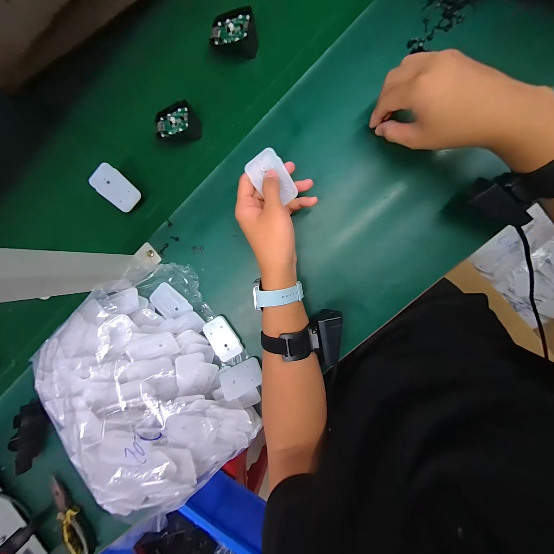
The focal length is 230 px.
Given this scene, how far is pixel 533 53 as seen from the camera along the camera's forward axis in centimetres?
30.9

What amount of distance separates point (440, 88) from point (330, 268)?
0.231 meters

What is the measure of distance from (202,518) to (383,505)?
547mm

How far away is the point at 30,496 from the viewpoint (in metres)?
0.451

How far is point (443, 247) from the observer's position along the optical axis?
33.3 cm

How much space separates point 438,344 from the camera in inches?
14.16

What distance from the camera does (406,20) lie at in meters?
0.315

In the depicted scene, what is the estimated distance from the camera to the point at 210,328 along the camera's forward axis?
37.5 cm

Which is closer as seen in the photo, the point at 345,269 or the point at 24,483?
the point at 345,269

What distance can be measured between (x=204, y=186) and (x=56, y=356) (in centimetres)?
32.5

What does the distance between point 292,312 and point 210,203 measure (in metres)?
0.214

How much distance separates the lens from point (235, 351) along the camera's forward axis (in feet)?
1.210

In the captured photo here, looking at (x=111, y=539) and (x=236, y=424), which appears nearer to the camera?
(x=236, y=424)

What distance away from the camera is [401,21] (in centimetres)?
31.5

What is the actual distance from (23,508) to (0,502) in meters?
0.040

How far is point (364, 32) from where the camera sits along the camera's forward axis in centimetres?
32.2

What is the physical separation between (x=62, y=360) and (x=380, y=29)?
63.1 centimetres

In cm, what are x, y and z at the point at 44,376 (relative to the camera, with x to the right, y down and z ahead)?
(-34.4, 14.7, 34.6)

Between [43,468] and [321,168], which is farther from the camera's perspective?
[43,468]

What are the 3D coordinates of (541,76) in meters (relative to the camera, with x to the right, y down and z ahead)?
(0.353, -0.267, 0.312)

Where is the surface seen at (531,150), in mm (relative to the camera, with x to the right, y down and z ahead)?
(242, -121, 223)
